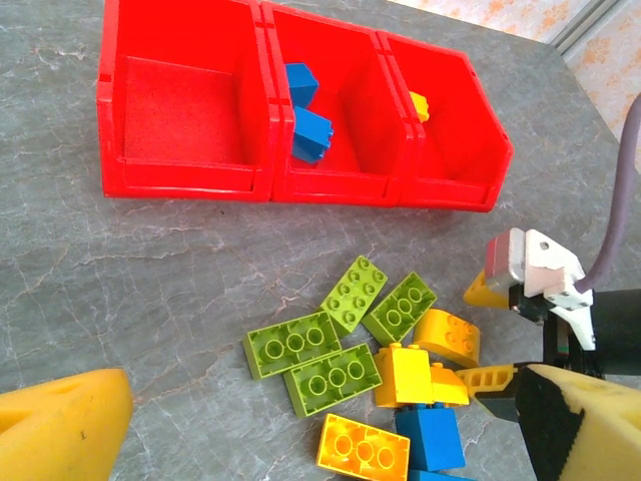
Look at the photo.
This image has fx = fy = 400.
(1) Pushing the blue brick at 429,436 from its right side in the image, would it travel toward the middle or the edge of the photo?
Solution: the middle
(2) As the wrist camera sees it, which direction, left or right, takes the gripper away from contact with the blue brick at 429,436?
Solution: left
